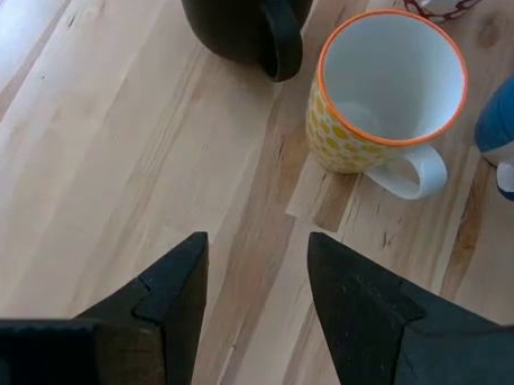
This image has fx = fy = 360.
Input: If a curtain were drawn across the photo starting from the left edge, would the yellow-dotted mug be hidden before the centre is?
Output: No
Input: If the gripper moved right, as seen from its wrist camera, would that carry it toward the yellow-dotted mug?
Output: Yes
